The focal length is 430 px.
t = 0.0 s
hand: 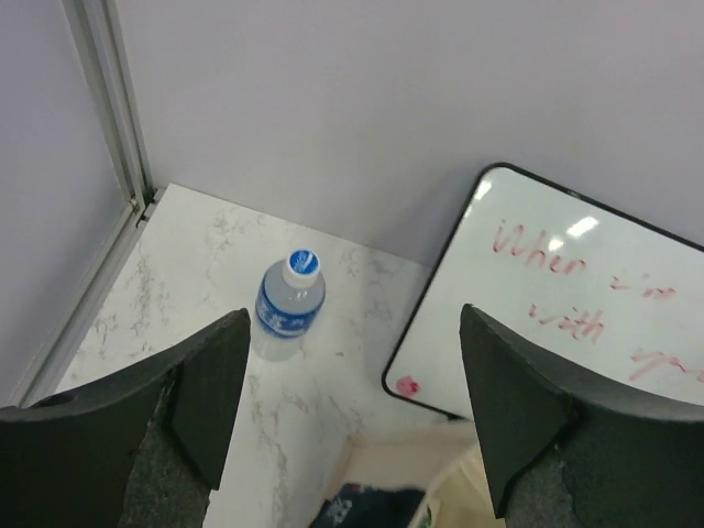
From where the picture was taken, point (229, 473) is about 460 millimetres away.
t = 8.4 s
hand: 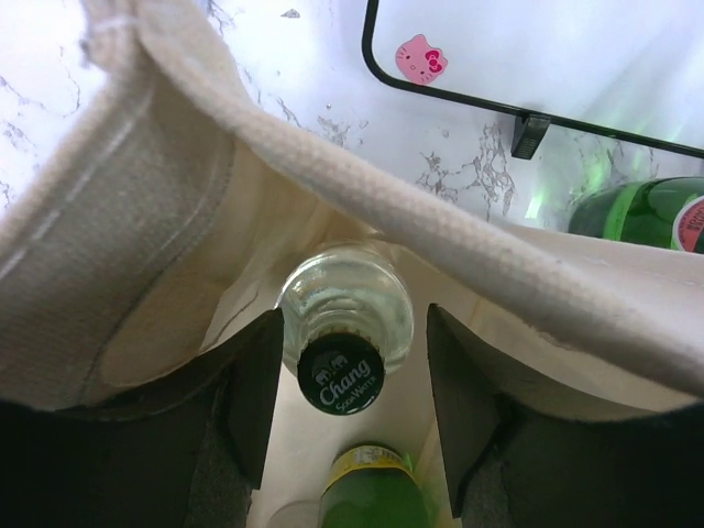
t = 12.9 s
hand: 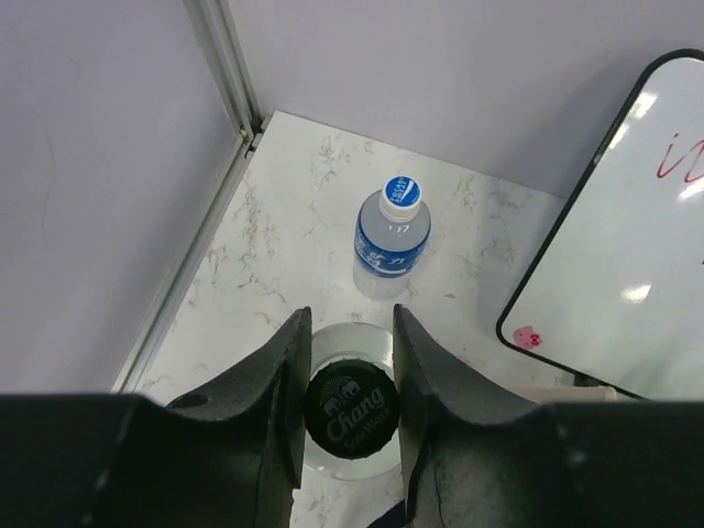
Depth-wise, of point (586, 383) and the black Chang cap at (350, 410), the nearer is the black Chang cap at (350, 410).
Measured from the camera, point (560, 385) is 465 millimetres away.
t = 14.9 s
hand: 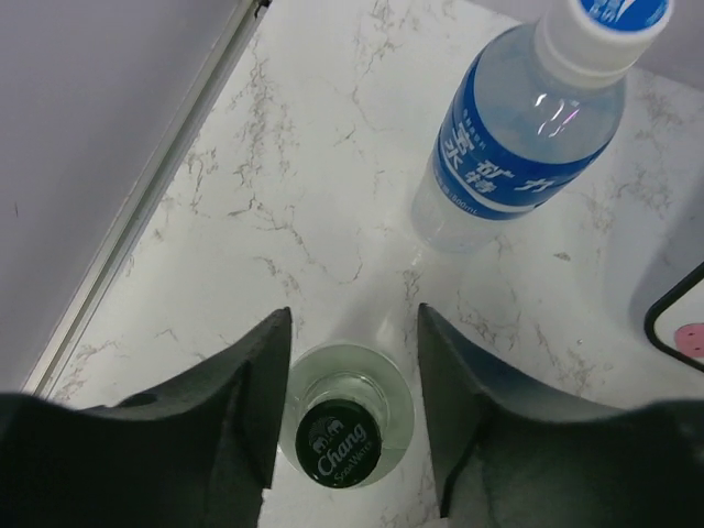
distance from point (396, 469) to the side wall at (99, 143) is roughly 313 millimetres
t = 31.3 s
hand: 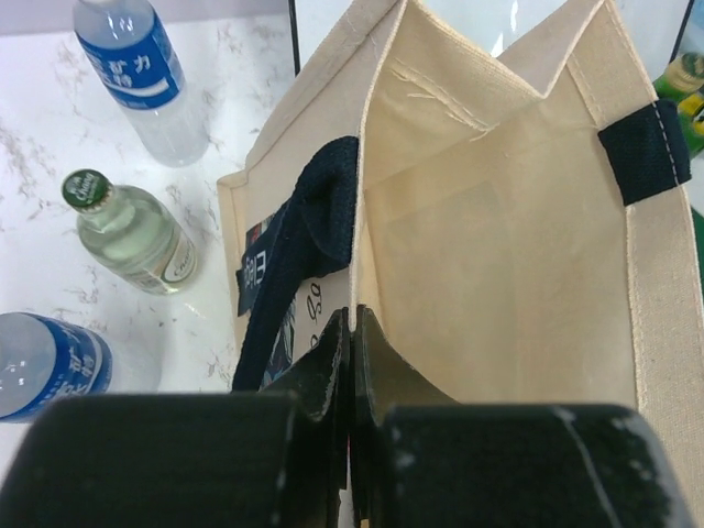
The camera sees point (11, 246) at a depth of 422 millimetres.
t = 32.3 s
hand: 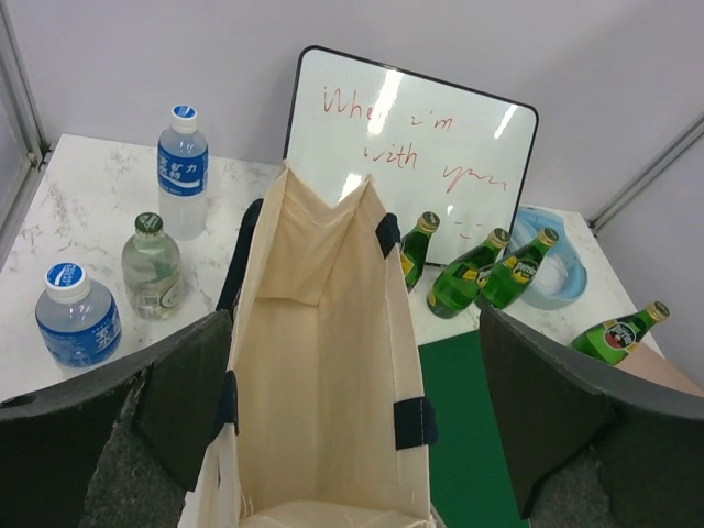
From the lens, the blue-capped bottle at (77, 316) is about 369 millimetres away.
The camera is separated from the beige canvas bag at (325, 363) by 574 millimetres.
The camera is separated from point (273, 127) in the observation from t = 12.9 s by 571 millimetres.
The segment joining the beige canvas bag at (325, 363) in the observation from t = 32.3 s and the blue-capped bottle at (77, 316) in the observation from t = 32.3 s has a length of 298 millimetres.
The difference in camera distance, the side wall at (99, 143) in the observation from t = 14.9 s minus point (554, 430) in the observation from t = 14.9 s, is 267 millimetres.
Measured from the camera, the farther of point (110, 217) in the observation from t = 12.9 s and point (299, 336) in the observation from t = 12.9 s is point (110, 217) in the observation from t = 12.9 s.
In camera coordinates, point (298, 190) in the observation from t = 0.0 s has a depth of 567 millimetres.
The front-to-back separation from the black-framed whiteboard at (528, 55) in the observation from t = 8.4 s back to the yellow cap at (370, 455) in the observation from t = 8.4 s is 53 millimetres.
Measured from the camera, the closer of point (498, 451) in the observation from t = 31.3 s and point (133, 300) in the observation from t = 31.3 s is point (498, 451) in the observation from t = 31.3 s.
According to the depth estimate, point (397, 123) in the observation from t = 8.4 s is 286 millimetres from the camera.
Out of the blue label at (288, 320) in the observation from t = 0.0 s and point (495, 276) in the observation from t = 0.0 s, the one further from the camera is point (495, 276) in the observation from t = 0.0 s.
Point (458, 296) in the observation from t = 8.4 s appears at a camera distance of 296 millimetres.
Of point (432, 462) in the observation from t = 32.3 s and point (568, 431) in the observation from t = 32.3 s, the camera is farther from point (432, 462) in the observation from t = 32.3 s.
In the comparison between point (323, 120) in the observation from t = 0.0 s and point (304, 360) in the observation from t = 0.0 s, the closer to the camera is point (323, 120) in the observation from t = 0.0 s.
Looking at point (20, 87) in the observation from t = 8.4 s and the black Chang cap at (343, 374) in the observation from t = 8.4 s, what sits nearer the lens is the black Chang cap at (343, 374) in the observation from t = 8.4 s.
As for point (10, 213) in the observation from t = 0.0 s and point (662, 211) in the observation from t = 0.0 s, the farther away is point (662, 211) in the observation from t = 0.0 s.
